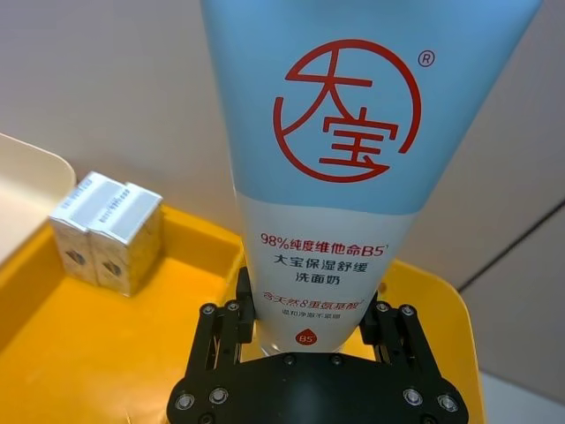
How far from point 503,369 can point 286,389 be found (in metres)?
0.385

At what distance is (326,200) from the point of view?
0.322 feet

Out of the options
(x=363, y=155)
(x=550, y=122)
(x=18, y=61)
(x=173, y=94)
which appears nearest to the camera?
(x=363, y=155)

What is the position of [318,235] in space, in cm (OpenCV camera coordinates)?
(1.0, 0.7, 10.6)

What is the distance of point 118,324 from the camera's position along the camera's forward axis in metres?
0.337

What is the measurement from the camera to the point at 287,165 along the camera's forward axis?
9.2cm

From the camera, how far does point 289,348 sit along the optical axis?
15.0 cm

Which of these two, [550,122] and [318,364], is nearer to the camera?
[318,364]

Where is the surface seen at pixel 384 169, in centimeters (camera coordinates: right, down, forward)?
(2.7, -1.1, 9.3)

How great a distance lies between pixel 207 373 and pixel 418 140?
9.9 centimetres

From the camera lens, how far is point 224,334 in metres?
0.140

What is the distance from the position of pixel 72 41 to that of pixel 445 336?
0.393 meters

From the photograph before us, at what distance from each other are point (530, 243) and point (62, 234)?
380 millimetres

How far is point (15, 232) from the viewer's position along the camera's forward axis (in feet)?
1.226

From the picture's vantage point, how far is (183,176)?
0.326m

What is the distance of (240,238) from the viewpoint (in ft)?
1.160

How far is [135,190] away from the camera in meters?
0.316

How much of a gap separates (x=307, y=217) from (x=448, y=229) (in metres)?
0.216

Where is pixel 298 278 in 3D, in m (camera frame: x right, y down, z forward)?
(0.005, 0.023, 0.122)

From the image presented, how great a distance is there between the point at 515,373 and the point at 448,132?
0.415m

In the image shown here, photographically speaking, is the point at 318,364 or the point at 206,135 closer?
the point at 318,364

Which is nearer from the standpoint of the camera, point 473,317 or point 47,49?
point 47,49

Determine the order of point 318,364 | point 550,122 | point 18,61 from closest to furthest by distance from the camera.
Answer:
point 318,364 → point 550,122 → point 18,61
